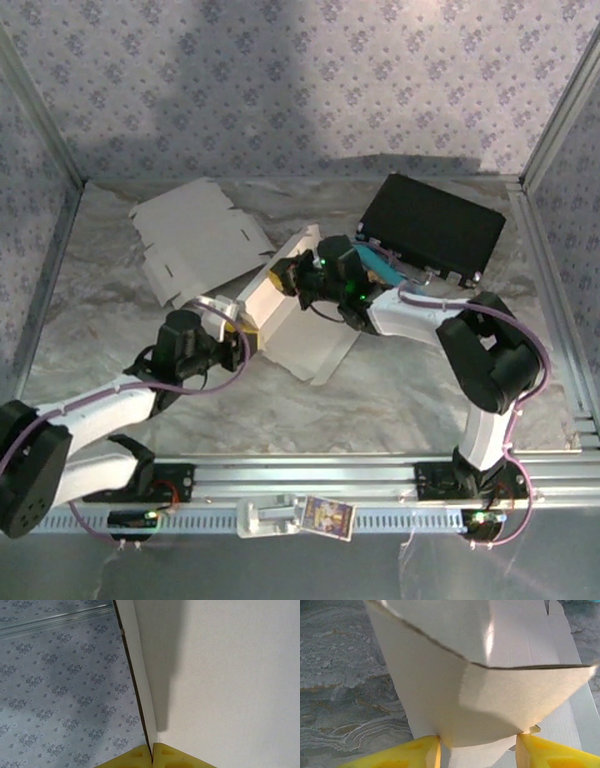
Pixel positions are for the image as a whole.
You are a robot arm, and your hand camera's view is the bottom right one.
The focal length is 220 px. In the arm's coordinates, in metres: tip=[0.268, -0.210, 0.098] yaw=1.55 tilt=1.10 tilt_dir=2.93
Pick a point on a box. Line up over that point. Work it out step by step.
Box: pixel (460, 659)
Going straight down, the gripper lands at: (476, 747)
Error right in the picture ≈ -0.023 m
Error up in the picture ≈ 0.008 m
Picture right, in the arm's axes = (cos(yaw), sin(yaw)) = (cos(1.55), sin(1.55)) = (0.021, 1.000)
Picture up, in the arm's axes = (-sin(yaw), cos(yaw)) = (-1.000, 0.021)
Move = error right · picture right + error up · picture up = -0.023 · (0.021, 1.000) + 0.008 · (-1.000, 0.021) = (-0.008, -0.023) m
Target = tip + move = (0.268, -0.210) + (-0.008, -0.023) = (0.260, -0.233) m
Length of the move = √((-0.008)² + (-0.023)²) = 0.024 m
Lined up to begin with (within 0.02 m)? 0.024 ≥ 0.02, so no
